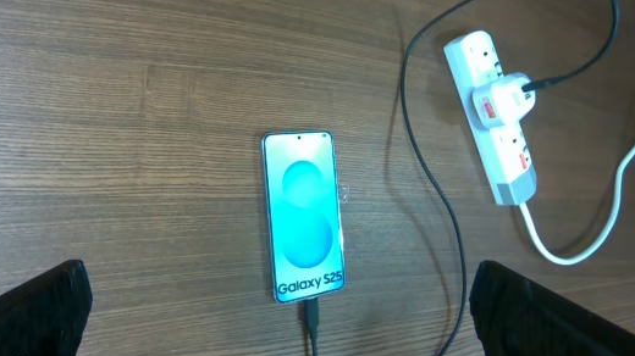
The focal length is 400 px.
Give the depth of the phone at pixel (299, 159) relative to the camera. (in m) 0.355
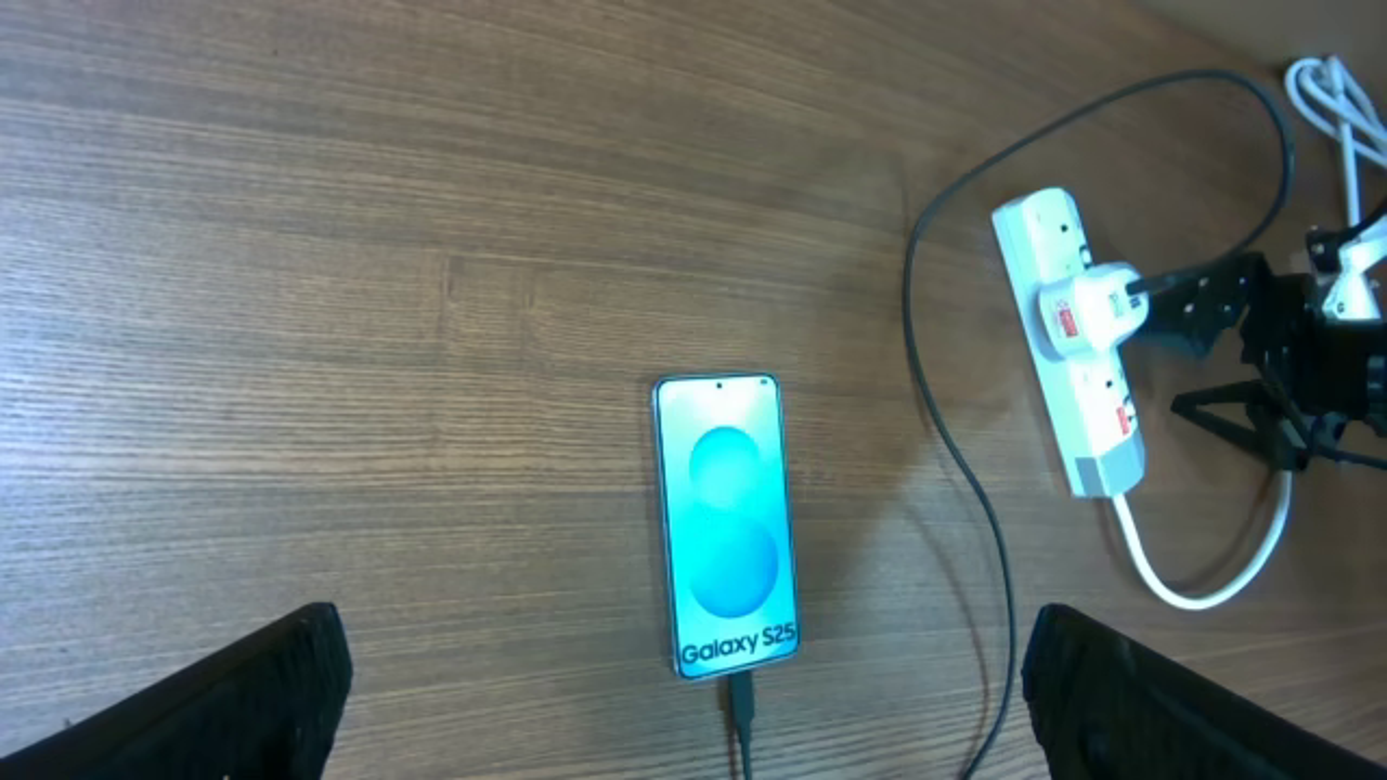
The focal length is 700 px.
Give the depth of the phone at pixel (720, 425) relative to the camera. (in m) 0.354
